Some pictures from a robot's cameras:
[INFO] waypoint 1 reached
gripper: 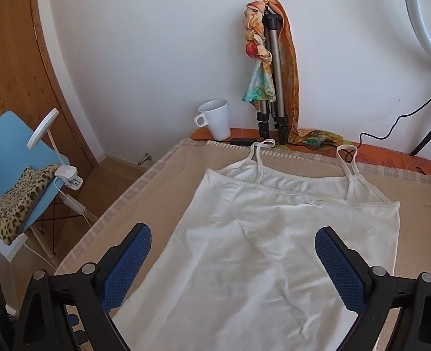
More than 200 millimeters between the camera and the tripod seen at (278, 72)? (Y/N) Y
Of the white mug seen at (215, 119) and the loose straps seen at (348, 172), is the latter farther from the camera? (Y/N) N
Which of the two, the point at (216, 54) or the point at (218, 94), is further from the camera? point at (218, 94)
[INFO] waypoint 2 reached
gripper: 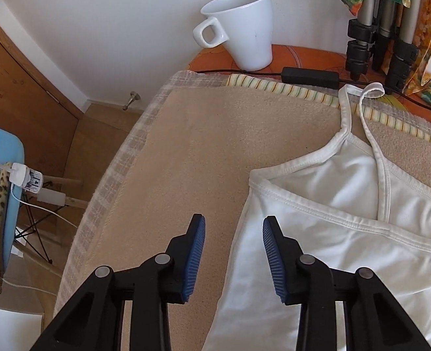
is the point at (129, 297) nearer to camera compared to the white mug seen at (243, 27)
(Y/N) Y
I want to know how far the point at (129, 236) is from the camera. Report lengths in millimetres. 195
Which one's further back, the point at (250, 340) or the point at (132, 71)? point at (132, 71)
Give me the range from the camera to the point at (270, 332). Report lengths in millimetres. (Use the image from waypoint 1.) 178
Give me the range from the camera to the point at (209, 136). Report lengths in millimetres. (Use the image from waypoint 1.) 599
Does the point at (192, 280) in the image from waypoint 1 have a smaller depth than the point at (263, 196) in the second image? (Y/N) N
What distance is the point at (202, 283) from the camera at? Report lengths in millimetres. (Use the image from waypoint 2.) 149
